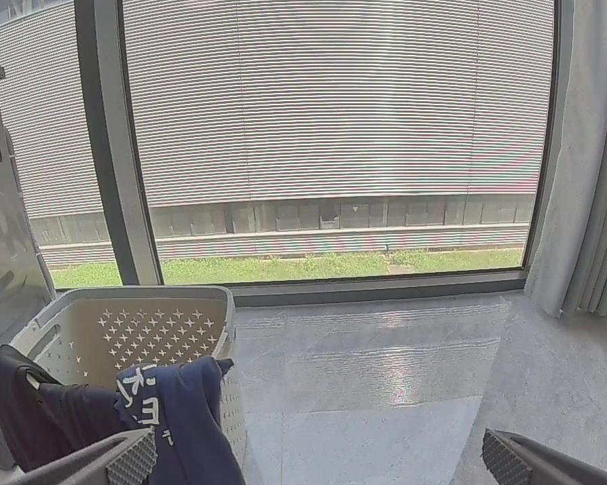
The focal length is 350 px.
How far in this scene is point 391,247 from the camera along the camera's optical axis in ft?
4.135

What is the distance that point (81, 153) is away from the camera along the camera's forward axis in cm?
106.1

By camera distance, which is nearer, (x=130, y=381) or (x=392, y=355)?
(x=130, y=381)

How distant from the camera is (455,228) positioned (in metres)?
1.237

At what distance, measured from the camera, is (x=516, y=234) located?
4.118 ft

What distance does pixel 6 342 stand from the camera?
627mm

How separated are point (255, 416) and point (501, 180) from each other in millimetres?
1121

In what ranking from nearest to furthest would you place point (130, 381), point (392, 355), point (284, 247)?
point (130, 381) → point (392, 355) → point (284, 247)

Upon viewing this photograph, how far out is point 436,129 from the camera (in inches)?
43.30

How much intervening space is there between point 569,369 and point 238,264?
112.2cm

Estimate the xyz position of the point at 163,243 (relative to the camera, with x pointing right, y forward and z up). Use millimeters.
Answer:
(-504, 1224, -1)

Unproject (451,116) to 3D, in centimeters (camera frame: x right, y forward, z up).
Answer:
(48.7, 108.1, 42.0)

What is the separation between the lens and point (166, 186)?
1.146 metres

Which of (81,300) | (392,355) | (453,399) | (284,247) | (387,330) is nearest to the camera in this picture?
(81,300)

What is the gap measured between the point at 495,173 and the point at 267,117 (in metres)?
0.816

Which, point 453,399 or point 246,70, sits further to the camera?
point 246,70

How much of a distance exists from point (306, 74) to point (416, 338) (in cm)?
87.0

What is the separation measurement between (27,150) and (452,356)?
61.19 inches

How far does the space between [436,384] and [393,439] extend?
21.5cm

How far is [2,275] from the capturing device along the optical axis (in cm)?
63.9

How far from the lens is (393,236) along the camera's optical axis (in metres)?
1.242

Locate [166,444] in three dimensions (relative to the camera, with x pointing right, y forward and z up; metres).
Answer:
(-0.179, 0.400, -0.261)

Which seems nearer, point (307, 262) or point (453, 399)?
point (453, 399)
